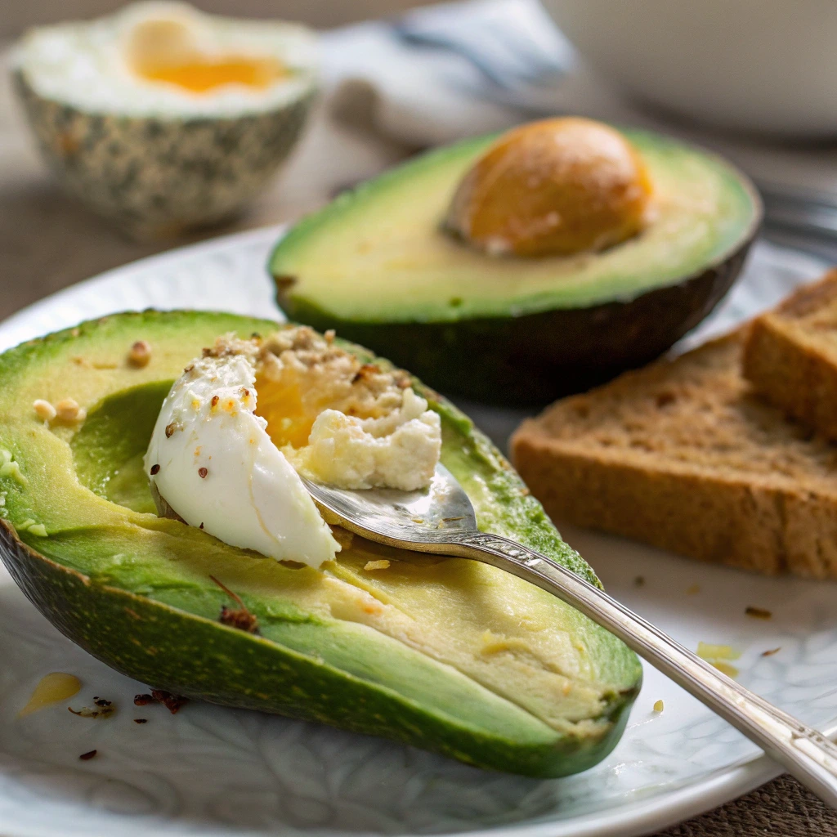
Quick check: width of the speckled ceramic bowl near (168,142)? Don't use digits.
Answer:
seven centimetres
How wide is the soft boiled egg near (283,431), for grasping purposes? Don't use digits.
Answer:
five centimetres
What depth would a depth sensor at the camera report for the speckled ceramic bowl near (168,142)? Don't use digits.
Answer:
forty-three centimetres
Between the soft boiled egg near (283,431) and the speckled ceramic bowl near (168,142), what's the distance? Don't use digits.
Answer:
eighteen centimetres
